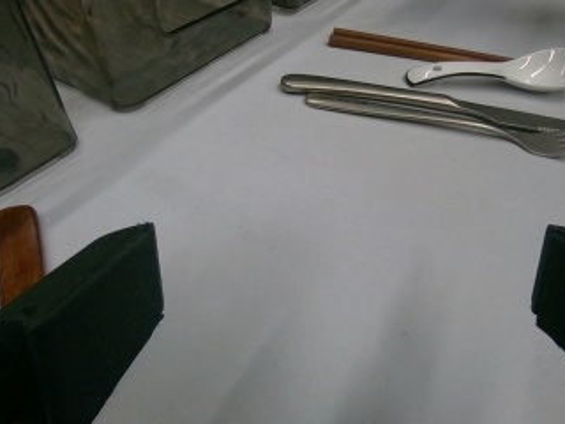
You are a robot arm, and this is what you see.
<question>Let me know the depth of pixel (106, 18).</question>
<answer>7.5 inches</answer>
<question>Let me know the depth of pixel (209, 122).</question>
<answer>8.7 inches</answer>
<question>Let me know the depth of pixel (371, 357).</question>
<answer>5.4 inches</answer>
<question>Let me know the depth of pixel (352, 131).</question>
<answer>8.8 inches</answer>
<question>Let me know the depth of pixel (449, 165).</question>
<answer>8.2 inches</answer>
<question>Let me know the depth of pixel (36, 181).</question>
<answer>7.4 inches</answer>
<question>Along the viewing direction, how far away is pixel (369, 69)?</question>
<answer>10.8 inches</answer>
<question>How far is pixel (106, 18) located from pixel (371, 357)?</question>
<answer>7.6 inches</answer>
